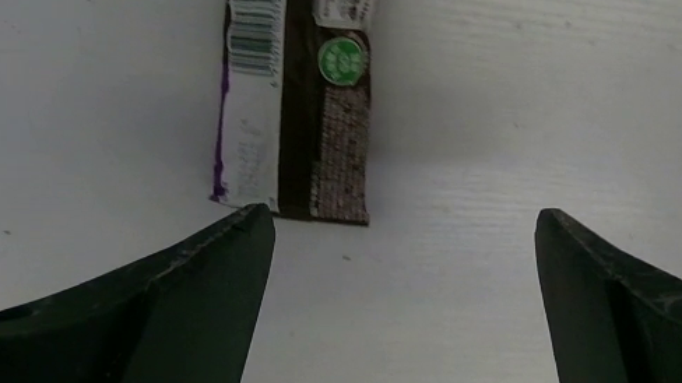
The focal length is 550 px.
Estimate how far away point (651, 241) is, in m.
0.23
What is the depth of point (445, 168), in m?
0.22
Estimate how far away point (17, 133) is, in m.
0.21
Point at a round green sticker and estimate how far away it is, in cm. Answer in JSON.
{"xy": [341, 62], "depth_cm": 19.2}
